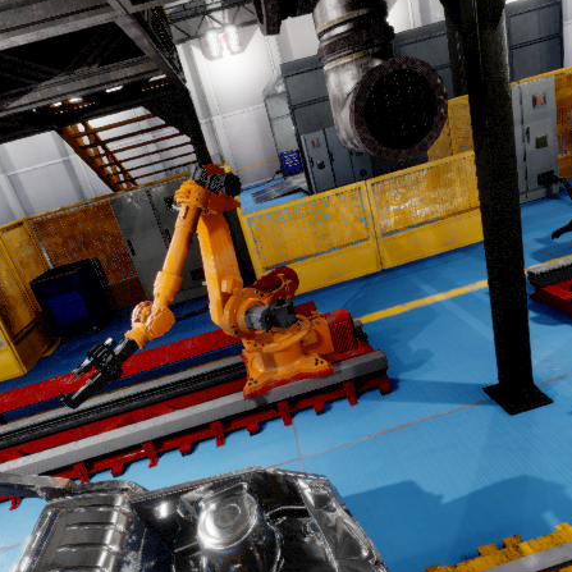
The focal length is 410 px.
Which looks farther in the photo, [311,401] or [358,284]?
[358,284]

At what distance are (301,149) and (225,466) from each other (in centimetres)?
1241

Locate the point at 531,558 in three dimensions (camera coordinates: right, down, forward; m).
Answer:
(1.23, 1.36, 2.12)

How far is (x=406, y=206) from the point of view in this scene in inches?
256

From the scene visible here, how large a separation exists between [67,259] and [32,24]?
660cm

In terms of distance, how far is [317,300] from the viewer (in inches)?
249

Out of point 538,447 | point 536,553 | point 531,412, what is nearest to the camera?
point 536,553

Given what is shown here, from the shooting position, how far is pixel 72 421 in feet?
14.2

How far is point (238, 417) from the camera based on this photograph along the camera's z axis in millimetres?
3975

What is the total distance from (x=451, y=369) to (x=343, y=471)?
5.04ft

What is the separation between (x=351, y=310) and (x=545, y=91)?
573 cm

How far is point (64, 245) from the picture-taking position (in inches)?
313

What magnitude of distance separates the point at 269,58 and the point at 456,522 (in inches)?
929

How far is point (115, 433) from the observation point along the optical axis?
3.81m

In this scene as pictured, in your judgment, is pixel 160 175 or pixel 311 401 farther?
pixel 160 175

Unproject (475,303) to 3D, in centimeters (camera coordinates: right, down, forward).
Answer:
(231, 21, 503)

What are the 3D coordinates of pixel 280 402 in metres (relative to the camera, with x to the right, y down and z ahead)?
(-0.05, 1.08, 3.89)

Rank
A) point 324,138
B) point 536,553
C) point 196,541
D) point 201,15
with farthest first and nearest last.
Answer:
point 201,15 → point 324,138 → point 536,553 → point 196,541

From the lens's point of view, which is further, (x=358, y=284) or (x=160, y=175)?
(x=160, y=175)

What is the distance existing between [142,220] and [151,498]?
20.1 feet

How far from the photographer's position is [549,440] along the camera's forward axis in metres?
3.02

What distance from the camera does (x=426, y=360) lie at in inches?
168

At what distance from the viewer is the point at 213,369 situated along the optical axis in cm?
443
